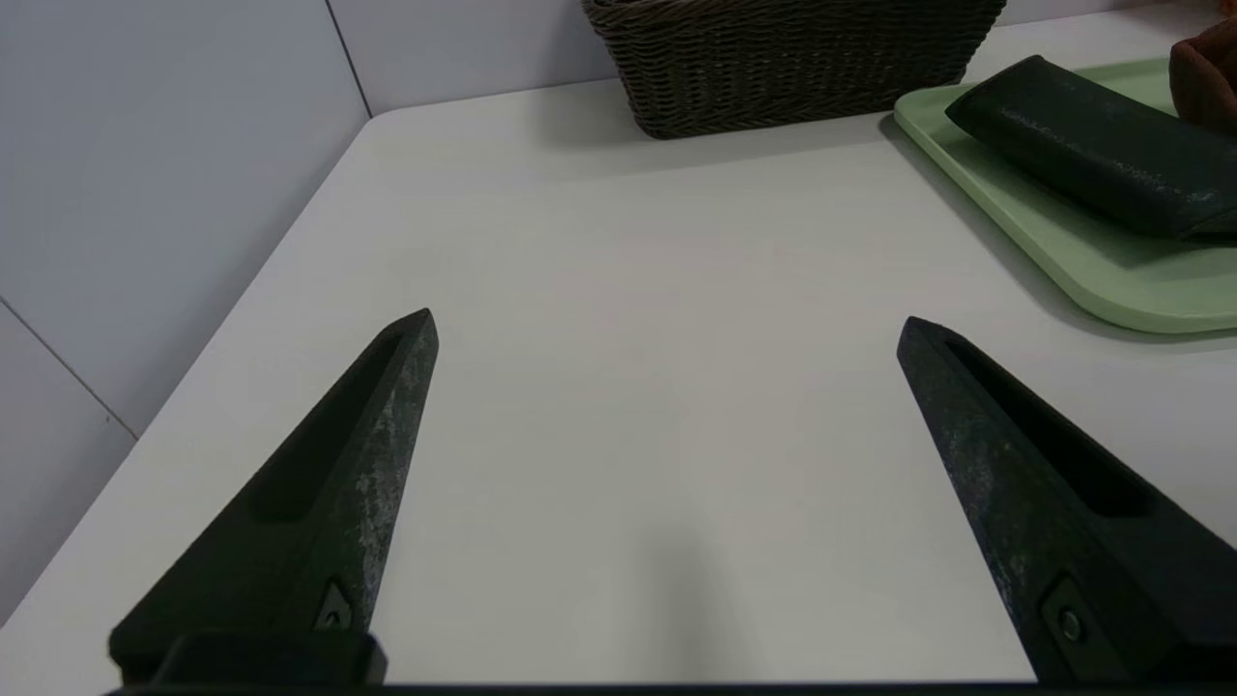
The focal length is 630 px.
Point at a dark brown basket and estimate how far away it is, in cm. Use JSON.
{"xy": [791, 63], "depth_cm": 41.7}
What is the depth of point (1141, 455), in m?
0.210
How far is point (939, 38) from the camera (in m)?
0.411
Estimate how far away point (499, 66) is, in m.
0.587
